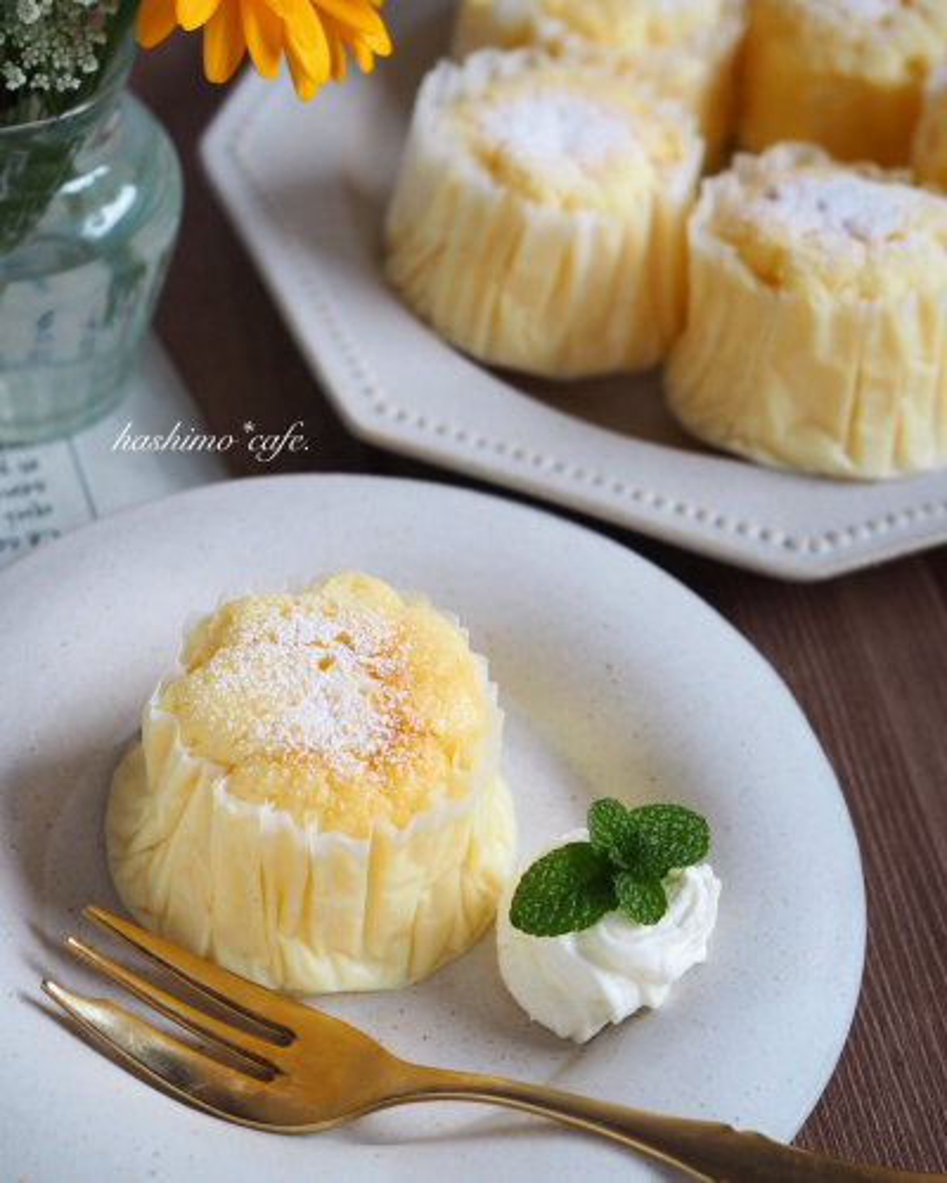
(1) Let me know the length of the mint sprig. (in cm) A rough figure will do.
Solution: Probably 4 centimetres.
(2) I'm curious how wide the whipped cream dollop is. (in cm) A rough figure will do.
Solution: I'd say 3 centimetres.
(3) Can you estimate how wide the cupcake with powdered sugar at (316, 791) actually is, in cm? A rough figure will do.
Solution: I'd estimate 7 centimetres.
